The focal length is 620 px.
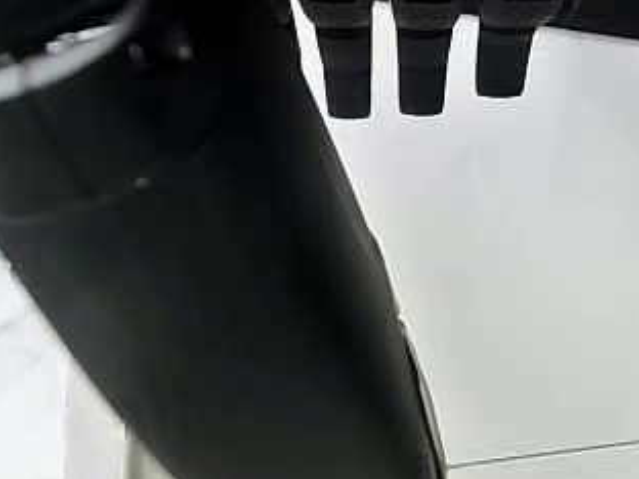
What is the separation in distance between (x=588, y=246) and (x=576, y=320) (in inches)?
2.52

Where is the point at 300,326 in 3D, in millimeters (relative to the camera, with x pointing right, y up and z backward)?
(-2, -8, -63)

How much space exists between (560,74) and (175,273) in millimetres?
493

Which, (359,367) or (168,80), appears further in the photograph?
(359,367)

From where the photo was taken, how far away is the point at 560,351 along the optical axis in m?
0.524

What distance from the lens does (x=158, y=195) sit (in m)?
0.052

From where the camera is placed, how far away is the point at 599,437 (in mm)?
547

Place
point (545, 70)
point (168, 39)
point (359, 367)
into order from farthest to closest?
point (545, 70) > point (359, 367) > point (168, 39)

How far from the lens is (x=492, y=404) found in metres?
0.517

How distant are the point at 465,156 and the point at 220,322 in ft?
1.434

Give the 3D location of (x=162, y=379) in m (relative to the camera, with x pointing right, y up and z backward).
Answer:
(-0.015, -0.013, -0.066)

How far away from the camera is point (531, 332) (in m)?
0.514

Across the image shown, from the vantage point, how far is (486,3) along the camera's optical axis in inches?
4.95

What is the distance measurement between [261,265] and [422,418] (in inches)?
1.57

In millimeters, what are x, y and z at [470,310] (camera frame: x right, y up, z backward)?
(120, -56, -497)

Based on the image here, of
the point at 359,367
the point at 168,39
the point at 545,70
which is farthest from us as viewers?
the point at 545,70

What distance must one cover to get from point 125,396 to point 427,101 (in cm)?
13.4

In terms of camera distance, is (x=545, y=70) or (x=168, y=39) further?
(x=545, y=70)

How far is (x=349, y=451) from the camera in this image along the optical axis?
74 millimetres

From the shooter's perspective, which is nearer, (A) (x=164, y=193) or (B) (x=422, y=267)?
(A) (x=164, y=193)

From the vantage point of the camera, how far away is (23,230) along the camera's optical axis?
55mm

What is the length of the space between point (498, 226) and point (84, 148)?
0.470 metres

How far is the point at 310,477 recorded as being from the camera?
0.247 feet
